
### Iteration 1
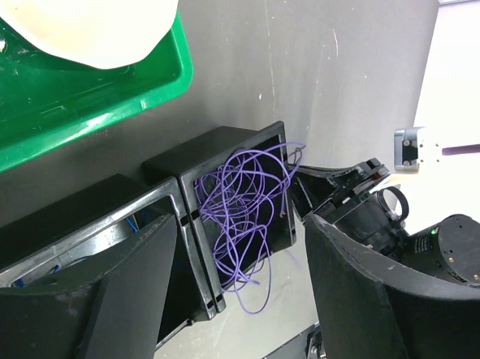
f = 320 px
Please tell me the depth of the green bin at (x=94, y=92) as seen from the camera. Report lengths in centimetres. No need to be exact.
24
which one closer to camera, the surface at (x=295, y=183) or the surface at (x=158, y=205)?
surface at (x=158, y=205)
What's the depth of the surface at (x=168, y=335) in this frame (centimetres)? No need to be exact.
29

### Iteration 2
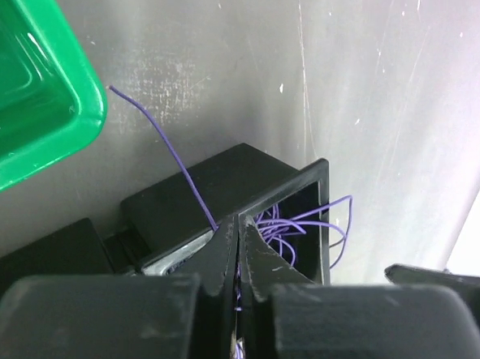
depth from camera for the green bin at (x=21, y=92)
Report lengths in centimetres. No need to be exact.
15
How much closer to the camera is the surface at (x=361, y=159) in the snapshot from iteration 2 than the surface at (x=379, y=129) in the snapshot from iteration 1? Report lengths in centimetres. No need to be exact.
30

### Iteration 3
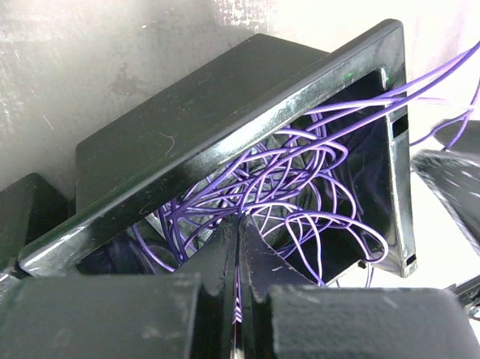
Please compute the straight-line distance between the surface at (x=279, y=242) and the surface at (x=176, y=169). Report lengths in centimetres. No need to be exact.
15
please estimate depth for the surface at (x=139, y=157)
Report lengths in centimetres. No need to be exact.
10
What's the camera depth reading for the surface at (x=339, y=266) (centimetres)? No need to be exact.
20
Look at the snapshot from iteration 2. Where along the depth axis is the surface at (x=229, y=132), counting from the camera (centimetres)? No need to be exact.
24
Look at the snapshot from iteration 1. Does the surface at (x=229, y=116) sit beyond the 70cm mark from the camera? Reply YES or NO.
NO
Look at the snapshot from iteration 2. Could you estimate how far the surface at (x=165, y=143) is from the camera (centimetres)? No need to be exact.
21
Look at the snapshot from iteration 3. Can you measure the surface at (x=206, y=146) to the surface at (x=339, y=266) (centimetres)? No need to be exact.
15
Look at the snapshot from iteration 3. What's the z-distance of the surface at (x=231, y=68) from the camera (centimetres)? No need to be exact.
13
